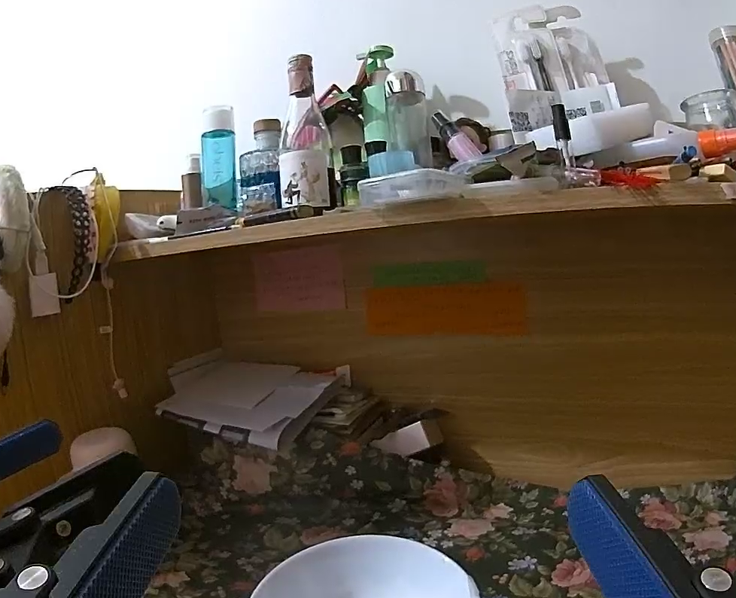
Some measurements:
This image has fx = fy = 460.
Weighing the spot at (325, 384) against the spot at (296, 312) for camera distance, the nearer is the spot at (325, 384).
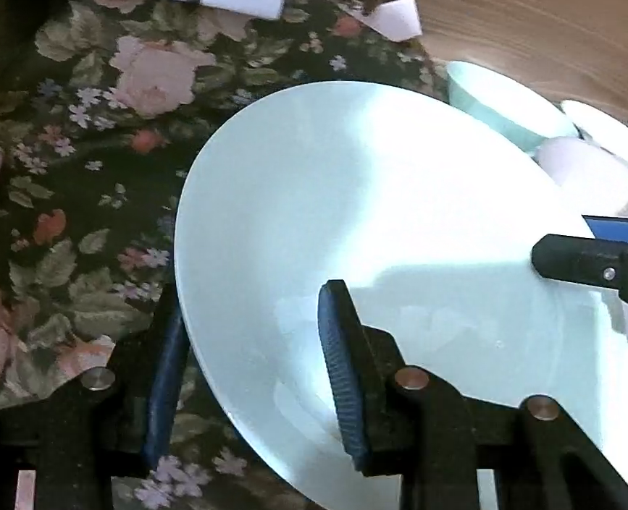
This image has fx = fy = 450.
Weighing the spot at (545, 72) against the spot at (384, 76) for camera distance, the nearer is the spot at (384, 76).
